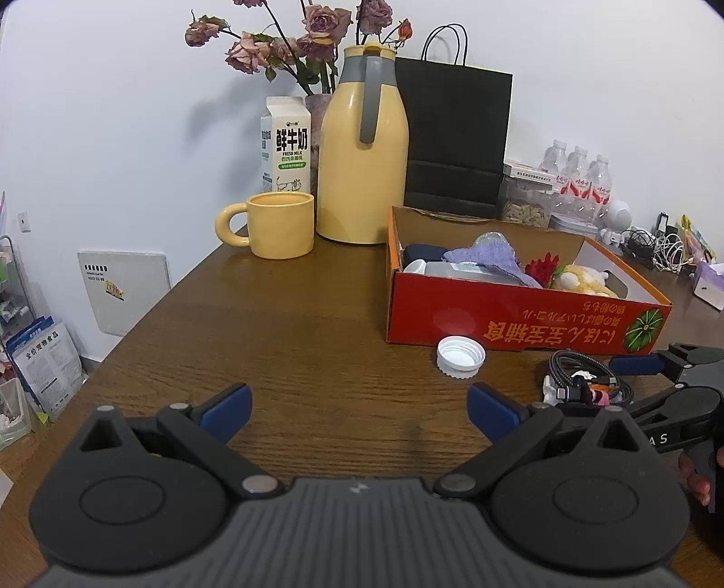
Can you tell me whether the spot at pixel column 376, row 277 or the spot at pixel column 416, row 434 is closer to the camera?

The spot at pixel column 416, row 434

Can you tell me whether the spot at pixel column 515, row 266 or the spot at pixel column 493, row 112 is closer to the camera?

The spot at pixel column 515, row 266

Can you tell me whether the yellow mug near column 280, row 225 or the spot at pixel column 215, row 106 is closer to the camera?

The yellow mug near column 280, row 225

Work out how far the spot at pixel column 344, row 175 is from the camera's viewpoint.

Approx. 46.5 cm

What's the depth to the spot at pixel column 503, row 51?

Approx. 53.1 cm

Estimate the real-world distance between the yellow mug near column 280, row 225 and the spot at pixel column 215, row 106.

Approx. 47.9 cm

